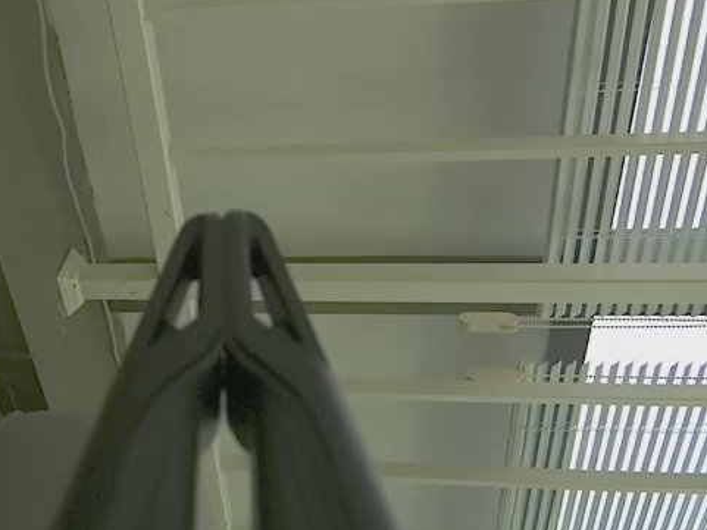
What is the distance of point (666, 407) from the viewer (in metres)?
1.181

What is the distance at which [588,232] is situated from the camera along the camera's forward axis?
1.024 meters

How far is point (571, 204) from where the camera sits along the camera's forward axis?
1.000m

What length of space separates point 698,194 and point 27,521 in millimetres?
863

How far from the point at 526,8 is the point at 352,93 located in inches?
10.07

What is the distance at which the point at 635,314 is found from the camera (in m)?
1.106

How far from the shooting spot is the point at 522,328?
114.8 cm

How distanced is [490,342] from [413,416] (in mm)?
177

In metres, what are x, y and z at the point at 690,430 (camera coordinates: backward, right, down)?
(-1.214, 0.490, 0.243)

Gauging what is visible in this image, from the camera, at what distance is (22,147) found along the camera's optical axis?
2.786ft

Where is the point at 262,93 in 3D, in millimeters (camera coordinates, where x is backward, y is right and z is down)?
(-1051, -133, -257)

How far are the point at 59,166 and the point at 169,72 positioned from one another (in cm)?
21.6

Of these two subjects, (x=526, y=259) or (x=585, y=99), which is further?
(x=526, y=259)

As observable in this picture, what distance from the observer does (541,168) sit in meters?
1.079

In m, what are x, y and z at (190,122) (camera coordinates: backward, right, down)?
(-1.064, -0.246, -0.219)

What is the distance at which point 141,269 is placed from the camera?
1.000 metres

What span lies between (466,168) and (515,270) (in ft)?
0.559

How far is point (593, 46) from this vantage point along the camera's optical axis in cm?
84.6

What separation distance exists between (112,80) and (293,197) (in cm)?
33.3

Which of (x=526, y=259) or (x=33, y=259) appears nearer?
(x=33, y=259)
